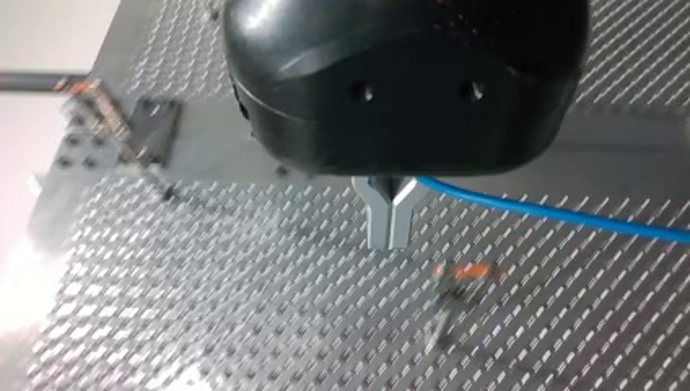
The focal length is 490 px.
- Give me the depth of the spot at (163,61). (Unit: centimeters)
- About 62.0 cm.
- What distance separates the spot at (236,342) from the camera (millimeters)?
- Maybe 439 mm.
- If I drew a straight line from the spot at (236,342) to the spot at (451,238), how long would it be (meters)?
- Close to 0.223 m.
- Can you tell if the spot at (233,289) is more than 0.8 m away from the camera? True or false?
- false
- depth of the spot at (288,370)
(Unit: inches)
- I'd say 16.8 in.
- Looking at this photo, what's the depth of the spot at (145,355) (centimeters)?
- The depth is 43.6 cm.
